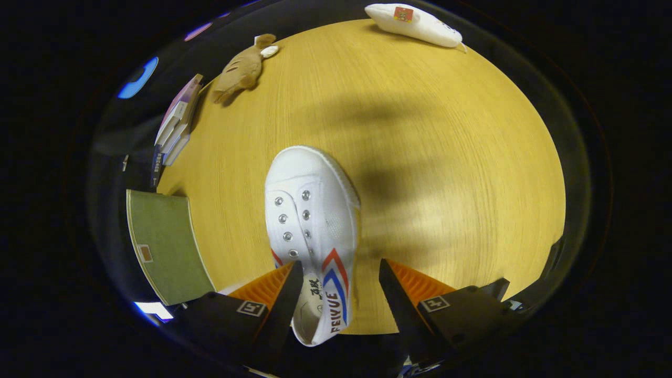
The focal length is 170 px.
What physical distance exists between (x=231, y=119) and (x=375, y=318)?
1.397 ft

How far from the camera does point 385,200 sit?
0.503ft

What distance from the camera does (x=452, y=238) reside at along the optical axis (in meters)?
0.129

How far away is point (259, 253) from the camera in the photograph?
0.209 m

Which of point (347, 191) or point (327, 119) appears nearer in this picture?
point (347, 191)

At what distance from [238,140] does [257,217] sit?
14.9 cm

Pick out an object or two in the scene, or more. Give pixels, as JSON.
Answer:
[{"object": "white sneaker", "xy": [312, 220]}]

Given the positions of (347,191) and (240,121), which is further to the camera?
(240,121)

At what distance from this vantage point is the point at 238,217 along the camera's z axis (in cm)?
22.3

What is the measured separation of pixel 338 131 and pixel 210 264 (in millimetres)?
374

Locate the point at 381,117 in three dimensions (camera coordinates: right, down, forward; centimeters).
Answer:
(4.2, -9.3, 15.8)

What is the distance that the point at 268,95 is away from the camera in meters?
0.215

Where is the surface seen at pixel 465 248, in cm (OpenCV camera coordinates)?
(11.7, 5.6, 12.4)

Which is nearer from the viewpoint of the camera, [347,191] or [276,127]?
[347,191]

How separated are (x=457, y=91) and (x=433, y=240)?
195 mm

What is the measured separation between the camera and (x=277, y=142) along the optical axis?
0.656ft

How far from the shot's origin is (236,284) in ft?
0.748

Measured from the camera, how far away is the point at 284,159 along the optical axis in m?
0.157
